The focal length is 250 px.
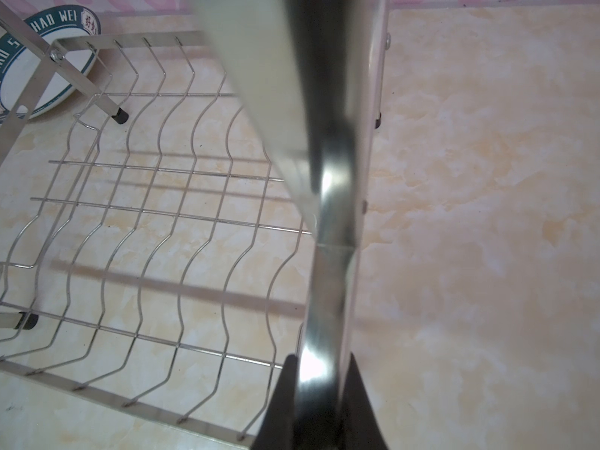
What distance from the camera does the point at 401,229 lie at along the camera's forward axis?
0.214 m

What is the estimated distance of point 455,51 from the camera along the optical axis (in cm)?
26.0

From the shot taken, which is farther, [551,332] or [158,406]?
[158,406]

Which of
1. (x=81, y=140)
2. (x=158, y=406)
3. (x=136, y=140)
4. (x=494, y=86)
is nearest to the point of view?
(x=158, y=406)

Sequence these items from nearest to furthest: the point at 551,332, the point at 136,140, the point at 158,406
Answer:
1. the point at 551,332
2. the point at 158,406
3. the point at 136,140

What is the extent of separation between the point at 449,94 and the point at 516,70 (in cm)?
6.9

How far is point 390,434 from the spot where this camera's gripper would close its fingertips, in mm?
131

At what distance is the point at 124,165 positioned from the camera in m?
0.302

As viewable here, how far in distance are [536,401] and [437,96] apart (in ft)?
0.827

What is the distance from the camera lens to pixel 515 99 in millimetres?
228

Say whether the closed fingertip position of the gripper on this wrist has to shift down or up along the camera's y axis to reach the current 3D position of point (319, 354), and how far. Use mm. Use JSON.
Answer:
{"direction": "up", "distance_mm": 23}

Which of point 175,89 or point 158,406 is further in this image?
point 175,89

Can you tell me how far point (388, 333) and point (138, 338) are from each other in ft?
0.713

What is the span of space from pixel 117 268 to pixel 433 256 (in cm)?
29.7

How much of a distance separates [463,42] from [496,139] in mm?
118

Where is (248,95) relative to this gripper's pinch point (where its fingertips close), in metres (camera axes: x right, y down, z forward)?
(-0.017, -0.078, -0.037)

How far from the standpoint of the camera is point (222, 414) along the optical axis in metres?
0.200

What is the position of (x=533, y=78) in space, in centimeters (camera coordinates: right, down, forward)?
(22.8, -13.4, 23.1)

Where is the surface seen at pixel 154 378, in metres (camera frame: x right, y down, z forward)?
(-0.122, 0.121, 0.220)

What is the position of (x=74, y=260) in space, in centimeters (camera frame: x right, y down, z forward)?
(-23.1, 3.4, 27.5)

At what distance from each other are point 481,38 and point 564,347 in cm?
28.5

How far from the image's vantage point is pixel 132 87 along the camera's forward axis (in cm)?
34.4

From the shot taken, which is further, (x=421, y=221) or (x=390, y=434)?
(x=421, y=221)

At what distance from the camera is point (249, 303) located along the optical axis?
22.2cm

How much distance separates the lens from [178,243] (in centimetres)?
25.6

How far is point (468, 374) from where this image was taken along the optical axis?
0.563ft

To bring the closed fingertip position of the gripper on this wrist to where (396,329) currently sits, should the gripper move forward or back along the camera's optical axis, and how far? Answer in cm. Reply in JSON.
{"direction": "forward", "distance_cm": 9.7}
